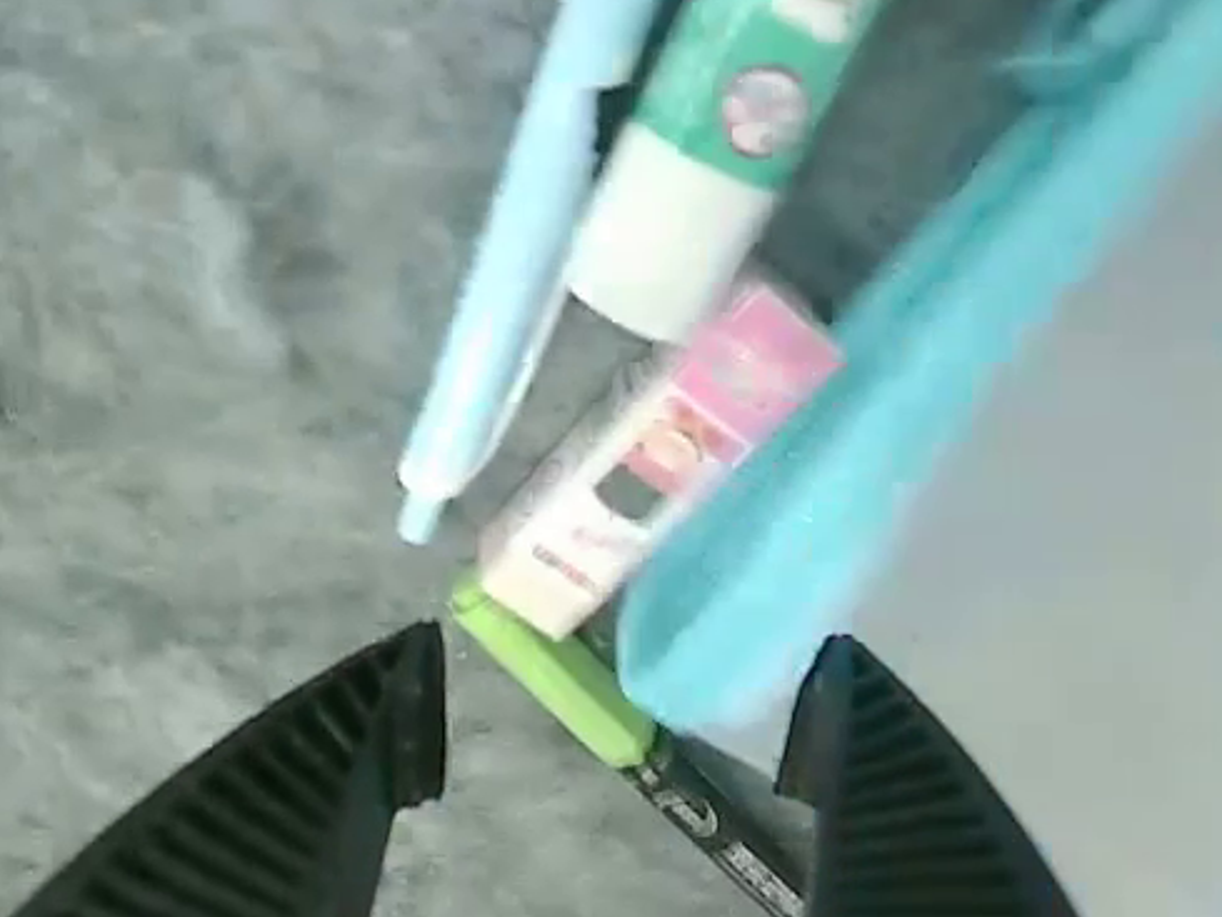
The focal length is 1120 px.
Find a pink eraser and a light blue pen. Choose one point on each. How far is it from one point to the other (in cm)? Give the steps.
Pink eraser: pixel (655, 458), depth: about 15.1 cm
Light blue pen: pixel (531, 211), depth: about 14.4 cm
Offset across the image: about 3.6 cm
Depth offset = 15.1 - 14.4 = 0.7 cm
Straight-line distance = sqrt(offset across the image^2 + depth offset^2) = sqrt(3.6^2 + 0.7^2) = 3.7 cm
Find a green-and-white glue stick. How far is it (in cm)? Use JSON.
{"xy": [743, 86], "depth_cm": 12.7}
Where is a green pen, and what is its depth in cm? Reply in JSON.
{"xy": [556, 670], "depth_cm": 17.2}
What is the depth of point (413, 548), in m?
0.174
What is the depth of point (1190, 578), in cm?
17.3
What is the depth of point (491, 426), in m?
0.160
